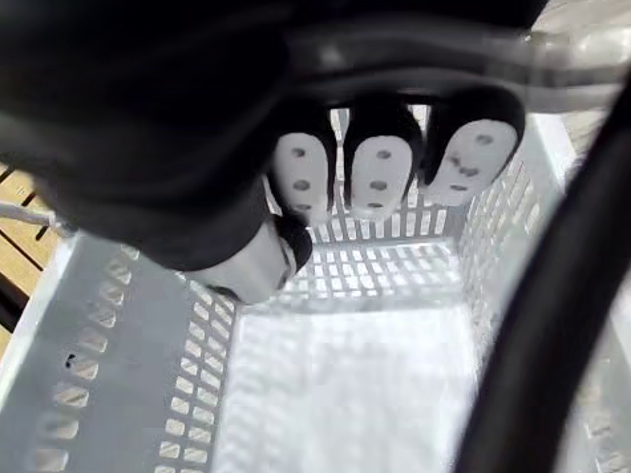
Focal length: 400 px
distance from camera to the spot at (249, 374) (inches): 13.7
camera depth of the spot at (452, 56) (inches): 2.8
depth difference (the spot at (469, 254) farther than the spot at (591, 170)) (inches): 10.8
